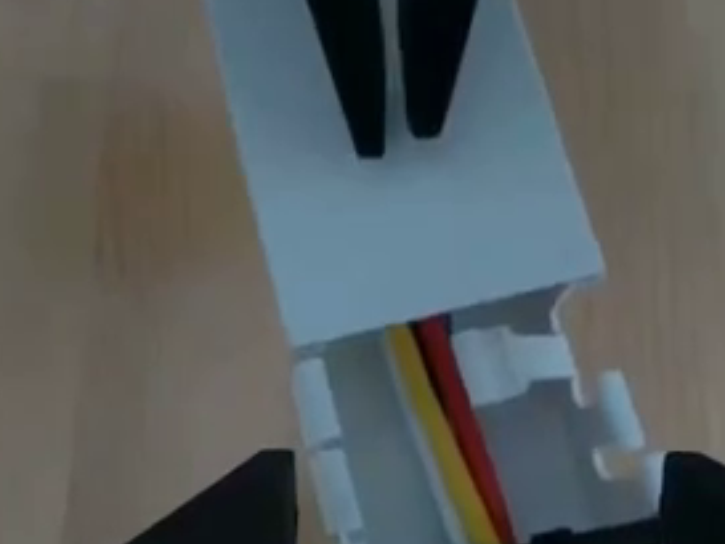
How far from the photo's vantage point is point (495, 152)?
135mm

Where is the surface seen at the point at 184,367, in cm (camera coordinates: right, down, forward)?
(-3.6, 2.0, 17.7)

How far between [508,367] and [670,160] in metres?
0.08

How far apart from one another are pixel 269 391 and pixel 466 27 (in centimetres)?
8.6

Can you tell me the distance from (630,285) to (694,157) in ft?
0.11

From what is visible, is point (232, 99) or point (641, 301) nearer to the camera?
point (232, 99)

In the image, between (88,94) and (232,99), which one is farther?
(88,94)

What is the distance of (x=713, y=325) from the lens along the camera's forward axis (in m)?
0.18

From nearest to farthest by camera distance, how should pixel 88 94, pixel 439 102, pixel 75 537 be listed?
pixel 439 102, pixel 75 537, pixel 88 94

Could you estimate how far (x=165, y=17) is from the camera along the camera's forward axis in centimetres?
20.1

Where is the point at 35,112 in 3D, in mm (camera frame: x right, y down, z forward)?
(-71, -34, 194)

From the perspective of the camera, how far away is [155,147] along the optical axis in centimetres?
19.2

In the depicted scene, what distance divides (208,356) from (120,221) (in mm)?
35

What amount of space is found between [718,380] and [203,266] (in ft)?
0.36

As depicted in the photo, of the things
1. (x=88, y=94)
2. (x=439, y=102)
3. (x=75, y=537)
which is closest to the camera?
(x=439, y=102)

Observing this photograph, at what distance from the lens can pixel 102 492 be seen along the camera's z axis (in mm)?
170

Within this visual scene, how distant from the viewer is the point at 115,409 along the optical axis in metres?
0.17

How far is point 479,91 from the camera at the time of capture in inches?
5.41

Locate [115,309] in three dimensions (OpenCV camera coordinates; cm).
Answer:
(-5.1, 0.8, 18.1)

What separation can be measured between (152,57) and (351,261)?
0.09 metres

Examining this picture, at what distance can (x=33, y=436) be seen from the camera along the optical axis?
0.17 m

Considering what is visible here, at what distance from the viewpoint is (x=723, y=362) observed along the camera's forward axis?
17.7 centimetres
